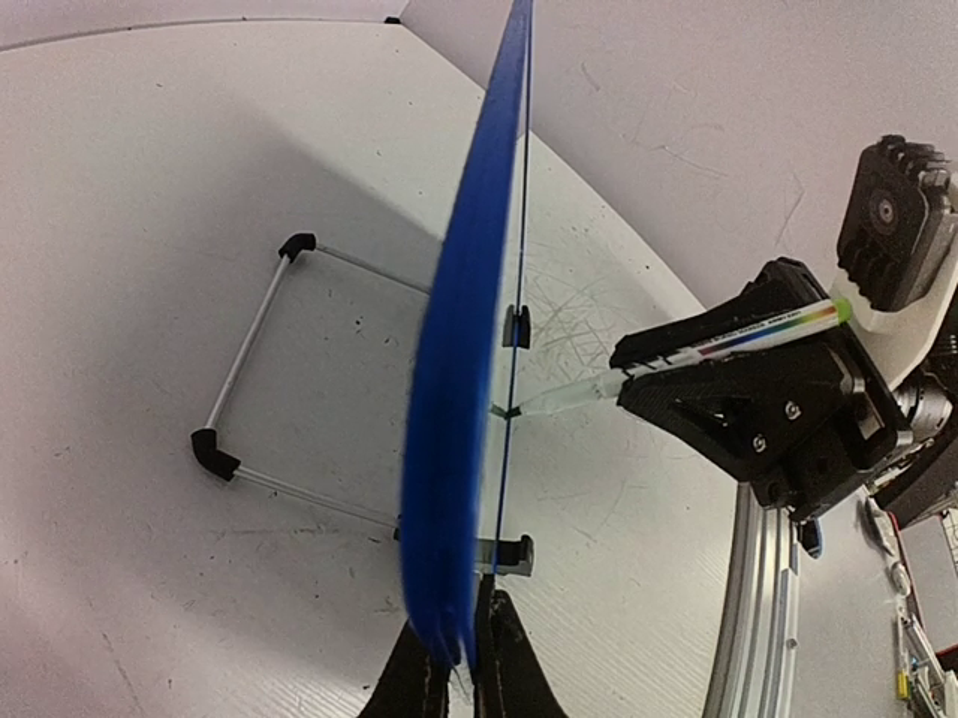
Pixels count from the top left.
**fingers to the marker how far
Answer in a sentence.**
The gap from the gripper tips to the marker is around 0.154 metres.

